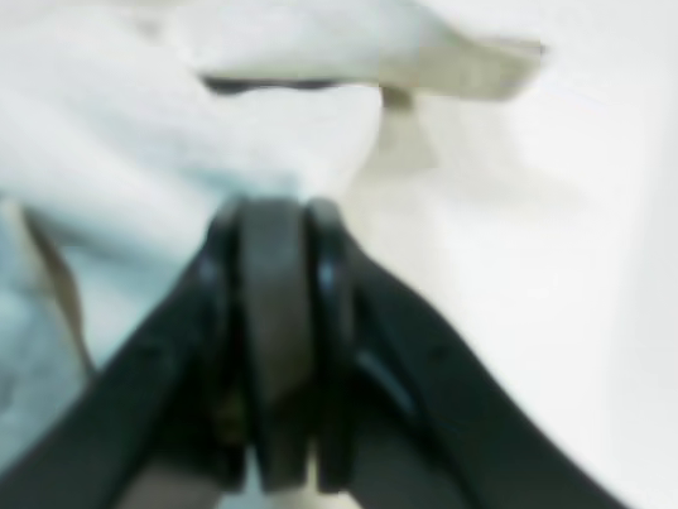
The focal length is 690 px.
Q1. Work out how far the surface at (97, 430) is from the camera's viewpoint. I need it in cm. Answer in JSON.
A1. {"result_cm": 7.0}

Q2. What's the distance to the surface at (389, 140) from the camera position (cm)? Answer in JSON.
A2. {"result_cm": 22.6}

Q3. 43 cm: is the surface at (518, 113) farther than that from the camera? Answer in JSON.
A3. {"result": false}

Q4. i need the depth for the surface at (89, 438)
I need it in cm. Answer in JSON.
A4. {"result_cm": 6.8}

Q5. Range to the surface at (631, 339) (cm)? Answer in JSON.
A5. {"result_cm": 21.8}

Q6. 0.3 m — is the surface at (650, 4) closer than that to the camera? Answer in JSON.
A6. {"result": true}

